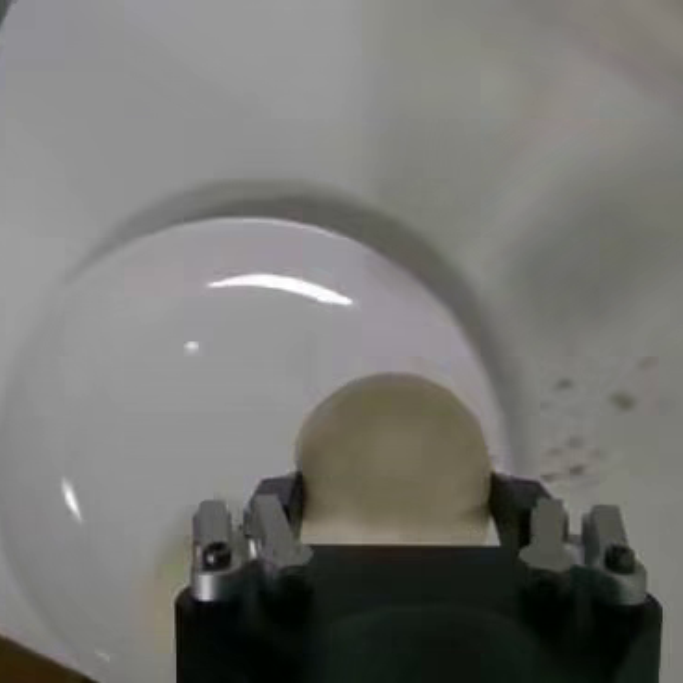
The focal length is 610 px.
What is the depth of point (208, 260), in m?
0.361
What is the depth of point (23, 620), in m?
0.407
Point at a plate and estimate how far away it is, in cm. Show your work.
Pixel: (141, 373)
Opposite edges: (11, 554), (418, 284)
Span in the image = sqrt((418 - 11)^2 + (554 - 284)^2) = 488 px
Physical span ≈ 30.6 cm
Depth = focal length * physical span / span in the image = 610 * 30.6 / 488 = 38.2 cm
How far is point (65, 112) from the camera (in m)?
0.359
